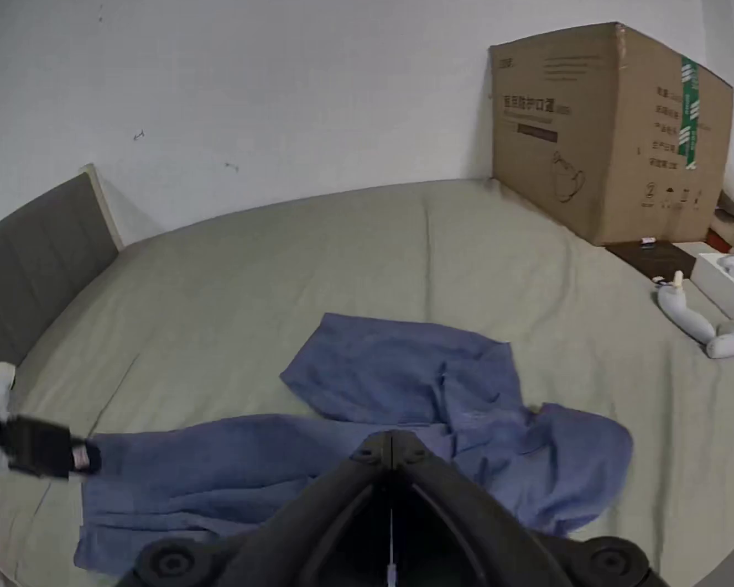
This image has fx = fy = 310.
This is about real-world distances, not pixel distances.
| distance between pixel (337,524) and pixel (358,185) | 109 cm |
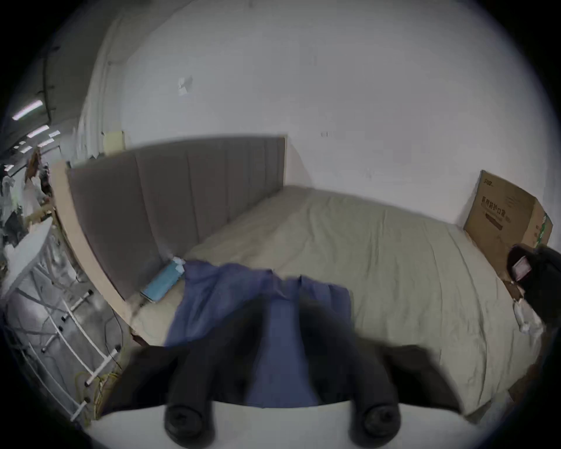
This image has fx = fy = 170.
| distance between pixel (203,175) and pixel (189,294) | 35 cm |
